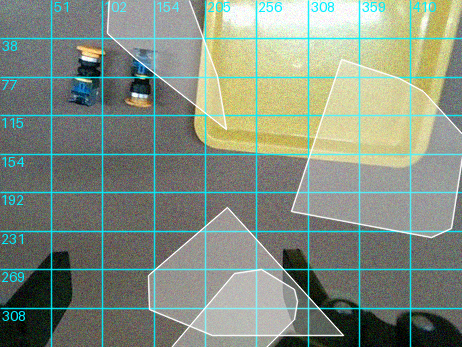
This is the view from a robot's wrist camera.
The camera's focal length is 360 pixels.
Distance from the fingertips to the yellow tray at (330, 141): 420 mm.
